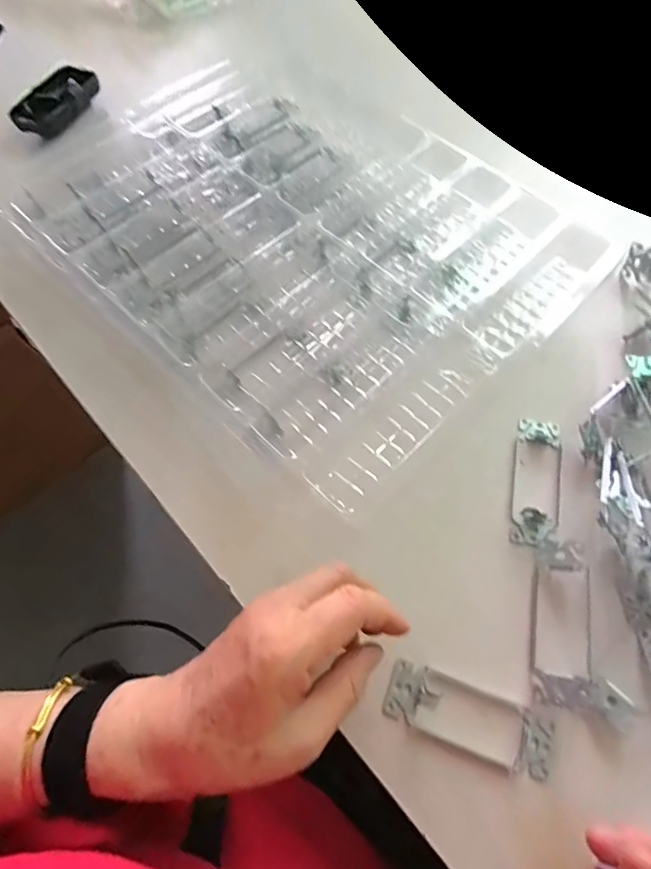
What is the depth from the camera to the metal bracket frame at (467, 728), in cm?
29.0
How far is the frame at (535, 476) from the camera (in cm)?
35.6
